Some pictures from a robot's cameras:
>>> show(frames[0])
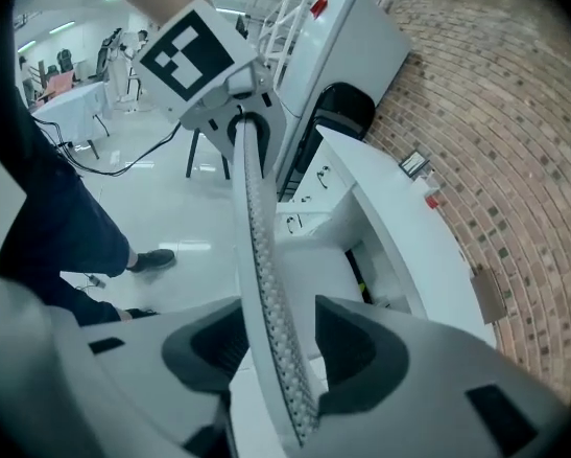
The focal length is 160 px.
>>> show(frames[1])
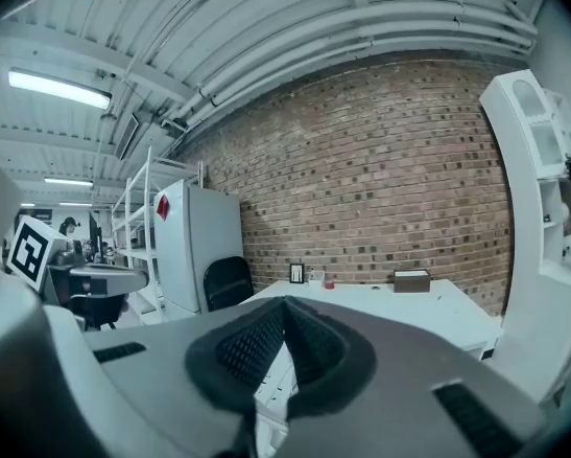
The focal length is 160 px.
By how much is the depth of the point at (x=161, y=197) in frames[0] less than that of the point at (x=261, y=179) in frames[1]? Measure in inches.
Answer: 13.8 inches
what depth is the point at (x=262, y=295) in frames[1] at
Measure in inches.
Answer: roughly 39.0 inches
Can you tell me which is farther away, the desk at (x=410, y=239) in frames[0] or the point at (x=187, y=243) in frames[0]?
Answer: the point at (x=187, y=243) in frames[0]
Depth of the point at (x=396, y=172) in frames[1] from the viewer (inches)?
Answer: roughly 33.0 inches
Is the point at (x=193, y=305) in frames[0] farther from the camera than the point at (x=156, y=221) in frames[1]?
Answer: no
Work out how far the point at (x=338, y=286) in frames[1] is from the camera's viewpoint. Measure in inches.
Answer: roughly 38.6 inches
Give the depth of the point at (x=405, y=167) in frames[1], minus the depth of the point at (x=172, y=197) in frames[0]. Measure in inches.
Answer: -6.4 inches
